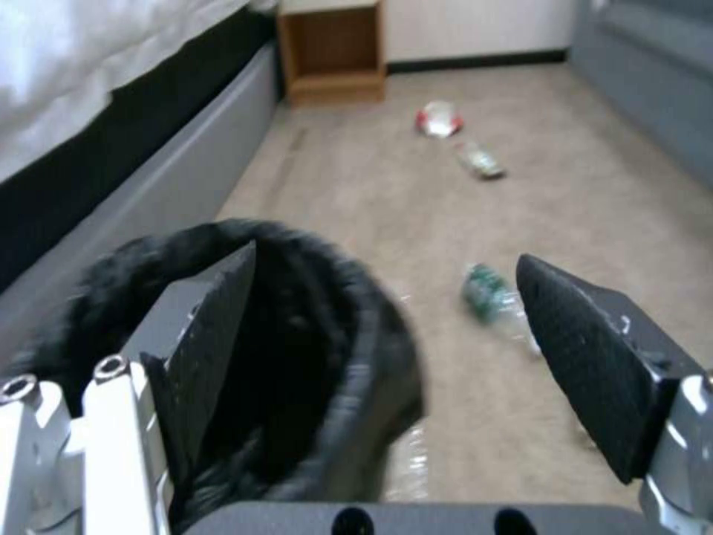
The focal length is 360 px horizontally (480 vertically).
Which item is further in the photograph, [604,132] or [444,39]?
[444,39]

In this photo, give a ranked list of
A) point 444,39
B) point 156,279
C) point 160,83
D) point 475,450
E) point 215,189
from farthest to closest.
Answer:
point 444,39, point 215,189, point 160,83, point 475,450, point 156,279

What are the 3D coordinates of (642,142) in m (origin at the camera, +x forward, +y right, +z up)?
(1.062, 0.858, 0.276)

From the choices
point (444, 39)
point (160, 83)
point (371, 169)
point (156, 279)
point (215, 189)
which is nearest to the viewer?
point (156, 279)

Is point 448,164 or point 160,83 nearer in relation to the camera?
point 160,83

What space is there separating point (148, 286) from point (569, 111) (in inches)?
54.78

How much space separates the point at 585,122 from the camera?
1194 millimetres

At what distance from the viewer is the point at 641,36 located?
3.488 feet

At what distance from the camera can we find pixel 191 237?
1.169ft

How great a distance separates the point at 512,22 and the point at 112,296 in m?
1.794

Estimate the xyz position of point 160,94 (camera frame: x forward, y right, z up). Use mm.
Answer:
(795, -429, 284)

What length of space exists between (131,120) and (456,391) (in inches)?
27.93

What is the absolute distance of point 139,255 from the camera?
0.337 meters

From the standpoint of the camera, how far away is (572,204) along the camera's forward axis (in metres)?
0.879

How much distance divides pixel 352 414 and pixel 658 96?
1240 mm

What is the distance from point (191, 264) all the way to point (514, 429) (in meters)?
0.449

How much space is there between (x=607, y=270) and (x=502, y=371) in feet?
1.063

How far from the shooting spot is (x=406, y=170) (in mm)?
1068

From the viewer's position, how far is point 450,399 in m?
0.546

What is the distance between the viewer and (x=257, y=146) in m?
1.257

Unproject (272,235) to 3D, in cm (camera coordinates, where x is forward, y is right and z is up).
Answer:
(35.5, -8.0, 2.3)

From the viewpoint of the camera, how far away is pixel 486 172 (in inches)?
39.17

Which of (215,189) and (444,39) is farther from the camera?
(444,39)
